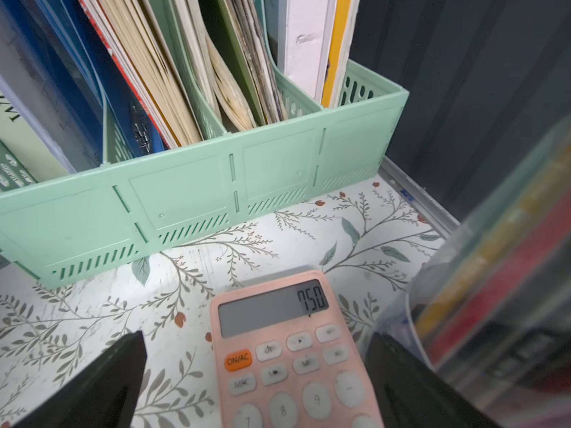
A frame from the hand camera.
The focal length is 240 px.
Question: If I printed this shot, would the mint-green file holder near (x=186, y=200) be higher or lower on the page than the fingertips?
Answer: Higher.

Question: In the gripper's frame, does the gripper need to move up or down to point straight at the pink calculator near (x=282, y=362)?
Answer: Down.

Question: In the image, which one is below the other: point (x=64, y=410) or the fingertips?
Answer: Point (x=64, y=410).

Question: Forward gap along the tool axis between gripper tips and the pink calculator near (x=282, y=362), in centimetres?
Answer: 3.5 cm.

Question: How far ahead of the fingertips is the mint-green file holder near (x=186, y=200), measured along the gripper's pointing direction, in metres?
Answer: 0.119 m.

